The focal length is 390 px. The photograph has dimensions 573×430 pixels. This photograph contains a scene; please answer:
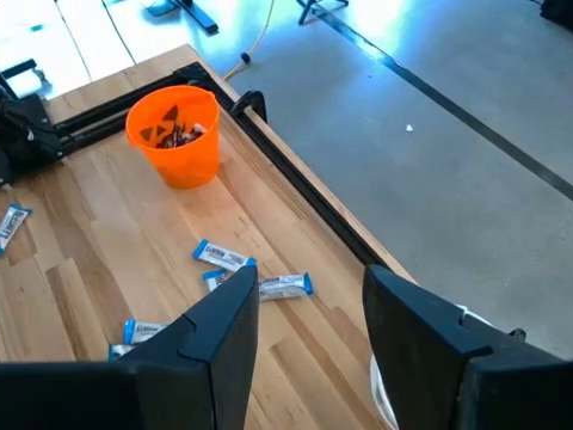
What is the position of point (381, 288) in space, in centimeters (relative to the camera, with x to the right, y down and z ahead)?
(2.2, 1.7, 9.0)

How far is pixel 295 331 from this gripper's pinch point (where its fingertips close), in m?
0.444

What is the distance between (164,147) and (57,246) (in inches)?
9.32

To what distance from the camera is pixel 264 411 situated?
1.561 feet

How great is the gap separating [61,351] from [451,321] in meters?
0.586

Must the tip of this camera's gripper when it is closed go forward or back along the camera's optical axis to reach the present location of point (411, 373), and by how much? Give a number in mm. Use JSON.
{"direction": "back", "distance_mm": 33}

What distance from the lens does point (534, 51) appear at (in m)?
2.257

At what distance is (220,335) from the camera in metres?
0.066

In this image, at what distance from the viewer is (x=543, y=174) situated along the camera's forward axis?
1755mm

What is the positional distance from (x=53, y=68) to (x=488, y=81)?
2.483 metres

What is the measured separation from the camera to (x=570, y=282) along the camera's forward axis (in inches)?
57.78

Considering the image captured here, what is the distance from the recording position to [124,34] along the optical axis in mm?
2517

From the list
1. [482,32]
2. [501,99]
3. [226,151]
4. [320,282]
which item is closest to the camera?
[320,282]

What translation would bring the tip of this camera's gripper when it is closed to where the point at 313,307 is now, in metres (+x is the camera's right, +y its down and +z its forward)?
(0.029, 0.112, 0.438)

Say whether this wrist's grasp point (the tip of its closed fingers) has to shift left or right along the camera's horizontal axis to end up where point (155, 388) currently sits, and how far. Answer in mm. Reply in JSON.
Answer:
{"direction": "left", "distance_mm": 22}

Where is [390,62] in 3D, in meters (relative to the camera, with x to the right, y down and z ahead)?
(0.602, -0.880, 2.239)

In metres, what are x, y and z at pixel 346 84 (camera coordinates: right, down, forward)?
(0.334, -0.725, 2.151)

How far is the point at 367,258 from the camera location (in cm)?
57.8

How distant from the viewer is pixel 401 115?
78.61 inches

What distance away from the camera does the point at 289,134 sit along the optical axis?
6.392 ft

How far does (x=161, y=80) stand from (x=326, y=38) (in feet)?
6.068

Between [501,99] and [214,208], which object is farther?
[501,99]

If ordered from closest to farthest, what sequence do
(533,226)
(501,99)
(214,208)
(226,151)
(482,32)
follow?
1. (214,208)
2. (226,151)
3. (533,226)
4. (501,99)
5. (482,32)

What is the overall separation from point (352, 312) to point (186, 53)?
692 mm

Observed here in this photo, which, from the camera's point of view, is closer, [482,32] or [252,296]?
[252,296]

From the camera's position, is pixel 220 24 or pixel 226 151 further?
pixel 220 24

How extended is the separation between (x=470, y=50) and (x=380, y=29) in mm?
557
